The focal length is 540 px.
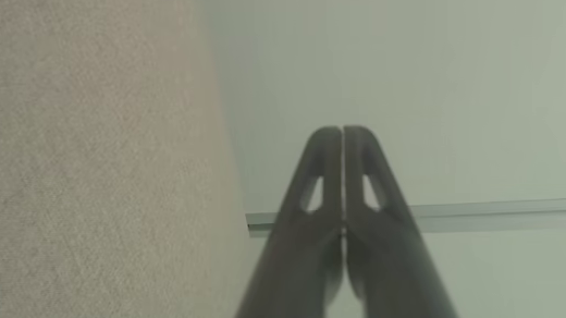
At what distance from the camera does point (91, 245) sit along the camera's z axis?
0.262 meters

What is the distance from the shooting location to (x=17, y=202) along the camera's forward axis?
0.209 metres

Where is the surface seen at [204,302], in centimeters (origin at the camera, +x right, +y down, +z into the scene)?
(-5.8, 10.6, 44.0)

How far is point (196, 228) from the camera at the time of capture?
0.418 meters

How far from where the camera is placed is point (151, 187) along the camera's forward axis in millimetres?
325

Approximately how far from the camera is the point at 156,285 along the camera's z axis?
0.341 meters

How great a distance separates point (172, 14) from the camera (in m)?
0.349

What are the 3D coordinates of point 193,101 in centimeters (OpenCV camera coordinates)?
(-6.5, -4.2, 40.0)

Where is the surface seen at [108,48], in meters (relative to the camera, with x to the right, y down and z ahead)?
(-0.084, -0.054, 0.265)

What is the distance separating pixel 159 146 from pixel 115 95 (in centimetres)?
6.6

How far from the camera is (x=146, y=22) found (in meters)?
0.310

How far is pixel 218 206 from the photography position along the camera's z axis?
476 mm

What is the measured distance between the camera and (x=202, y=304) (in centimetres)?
43.4

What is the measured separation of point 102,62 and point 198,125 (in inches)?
6.26
